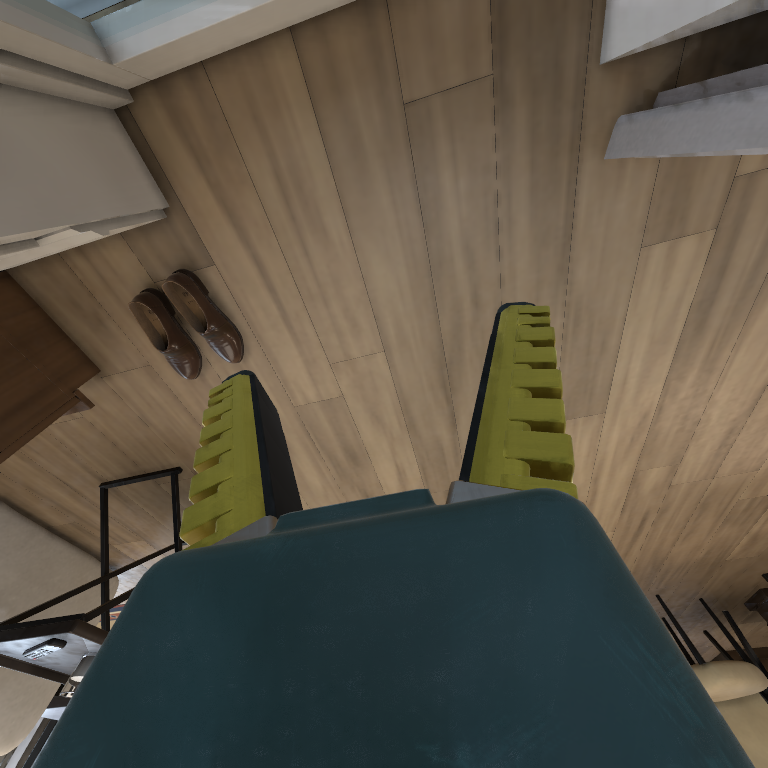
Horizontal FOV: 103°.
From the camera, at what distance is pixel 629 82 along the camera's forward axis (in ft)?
2.06

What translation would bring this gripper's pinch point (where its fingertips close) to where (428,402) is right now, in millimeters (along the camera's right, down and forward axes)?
(164, 75, 962)

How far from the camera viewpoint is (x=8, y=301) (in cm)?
79.6

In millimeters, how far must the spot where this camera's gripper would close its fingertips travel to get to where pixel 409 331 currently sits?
817

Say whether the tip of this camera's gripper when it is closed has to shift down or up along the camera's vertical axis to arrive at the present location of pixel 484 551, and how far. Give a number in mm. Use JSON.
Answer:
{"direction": "down", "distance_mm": 31}

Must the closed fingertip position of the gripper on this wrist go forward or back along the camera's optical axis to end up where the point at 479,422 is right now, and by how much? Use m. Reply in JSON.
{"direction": "back", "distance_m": 0.062}

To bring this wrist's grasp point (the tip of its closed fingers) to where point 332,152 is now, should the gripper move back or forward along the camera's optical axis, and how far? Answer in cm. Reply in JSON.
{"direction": "forward", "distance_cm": 54.2}

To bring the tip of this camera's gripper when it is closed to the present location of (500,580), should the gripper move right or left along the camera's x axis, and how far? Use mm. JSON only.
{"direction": "right", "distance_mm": 18}

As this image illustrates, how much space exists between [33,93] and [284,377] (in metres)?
0.73

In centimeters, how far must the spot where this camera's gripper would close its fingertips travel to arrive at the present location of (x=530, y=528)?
10.5

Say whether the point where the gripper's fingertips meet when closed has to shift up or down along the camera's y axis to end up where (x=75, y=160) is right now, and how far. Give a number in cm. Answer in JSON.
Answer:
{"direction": "up", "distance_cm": 37.7}

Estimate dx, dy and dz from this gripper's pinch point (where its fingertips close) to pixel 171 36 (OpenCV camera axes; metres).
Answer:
(-0.342, -0.556, 0.355)

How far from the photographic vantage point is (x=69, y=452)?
119.9 centimetres

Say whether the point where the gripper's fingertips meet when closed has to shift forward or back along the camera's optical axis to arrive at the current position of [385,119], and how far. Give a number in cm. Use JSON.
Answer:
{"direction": "forward", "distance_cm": 51.2}

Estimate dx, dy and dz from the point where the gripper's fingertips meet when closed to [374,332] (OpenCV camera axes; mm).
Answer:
(-26, -150, 797)

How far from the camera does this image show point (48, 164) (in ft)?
1.58

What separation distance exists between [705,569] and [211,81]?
3278 millimetres

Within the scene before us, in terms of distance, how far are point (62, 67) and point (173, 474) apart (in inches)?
47.89

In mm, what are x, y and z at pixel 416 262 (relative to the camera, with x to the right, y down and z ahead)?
(88, -328, 822)

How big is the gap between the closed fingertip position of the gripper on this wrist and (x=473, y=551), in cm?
10.4
